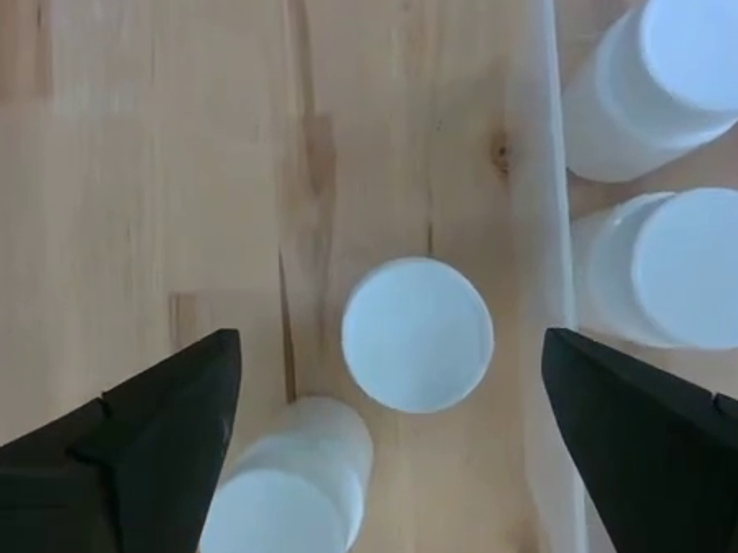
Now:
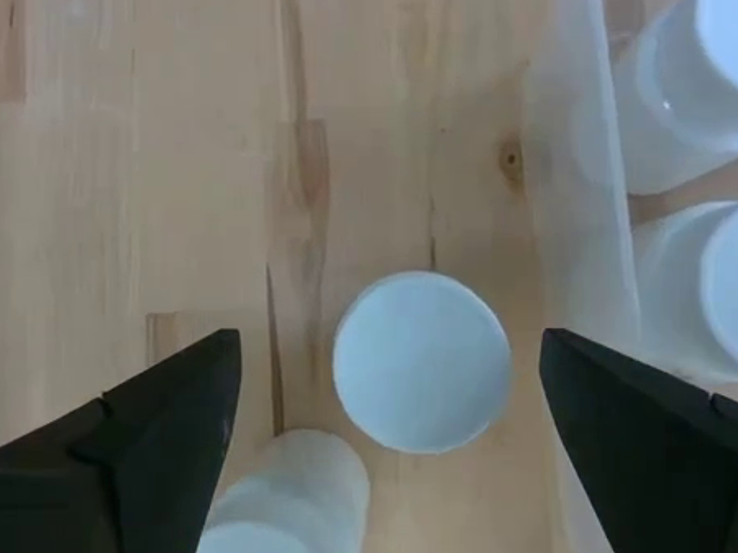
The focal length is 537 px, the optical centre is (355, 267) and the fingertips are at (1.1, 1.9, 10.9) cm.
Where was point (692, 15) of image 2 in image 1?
[638, 29]
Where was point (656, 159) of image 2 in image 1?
[615, 153]
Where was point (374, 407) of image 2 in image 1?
[378, 372]
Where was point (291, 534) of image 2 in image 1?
[306, 479]
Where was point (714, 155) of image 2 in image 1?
[663, 151]
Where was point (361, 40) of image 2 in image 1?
[364, 38]
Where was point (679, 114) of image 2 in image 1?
[629, 115]
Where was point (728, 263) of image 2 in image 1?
[658, 249]
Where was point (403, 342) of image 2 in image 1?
[402, 319]
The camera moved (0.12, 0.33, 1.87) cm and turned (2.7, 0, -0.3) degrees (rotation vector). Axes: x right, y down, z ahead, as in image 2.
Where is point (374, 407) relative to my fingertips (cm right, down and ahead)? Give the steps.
Match in image 1: (378, 372)
Lens distortion: small
Corrected for the turn = (378, 372) rotated by (-2.7, 0, 0.3) degrees = (378, 399)
Disparity in y = 399 − 407 = -8 px, too small to triangulate
Estimated depth ≈ 10.6 cm
Right of the camera = (x − centre x) × depth / focal length = (374 − 355) × 10.6 / 537 = 0.4 cm
Down from the camera = (y − centre y) × depth / focal length = (407 − 267) × 10.6 / 537 = 2.8 cm
From the fingertips = (right, down, depth) − fingertips = (0.4, 2.8, 10.6) − (1.1, 1.9, 10.9) = (-0.7, 0.9, -0.3) cm
Would the fingertips close on that exact spot? yes
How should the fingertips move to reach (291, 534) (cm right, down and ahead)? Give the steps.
Match in image 1: (306, 479)
Lens distortion: small
Corrected for the turn = (306, 479) rotated by (-2.7, 0, 0.3) degrees = (304, 509)
Disparity in y = 509 − 534 = -25 px
Pixels from centre = 509 − 267 = 242 px
Depth = (focal length × move down − pixels from centre × move ahead) / disparity = (537 × 0.33 − 242 × 1.87) / (-25) = (177.21 − 452.54) / (-25) = -275.33 / (-25) = 11.0 cm
Right of the camera = (x − centre x) × depth / focal length = (291 − 355) × 11.0 / 537 = -1.3 cm
Down from the camera = (y − centre y) × depth / focal length = (534 − 267) × 11.0 / 537 = 5.5 cm
From the fingertips = (right, down, depth) − fingertips = (-1.3, 5.5, 11.0) − (1.1, 1.9, 10.9) = (-2.4, 3.6, 0.1) cm
Would the fingertips close on that exact spot? no
